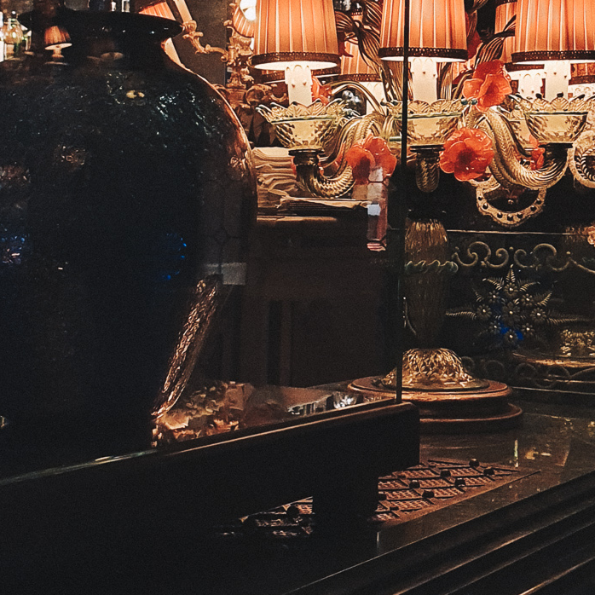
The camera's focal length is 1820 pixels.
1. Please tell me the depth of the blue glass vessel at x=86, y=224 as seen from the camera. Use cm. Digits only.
188.0
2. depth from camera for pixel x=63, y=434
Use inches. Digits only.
75.1
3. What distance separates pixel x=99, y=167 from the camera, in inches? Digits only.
74.0
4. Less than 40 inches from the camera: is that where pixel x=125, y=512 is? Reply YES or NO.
NO
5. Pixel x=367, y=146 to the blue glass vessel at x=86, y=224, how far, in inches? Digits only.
14.0
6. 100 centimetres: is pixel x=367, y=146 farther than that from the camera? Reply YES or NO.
YES
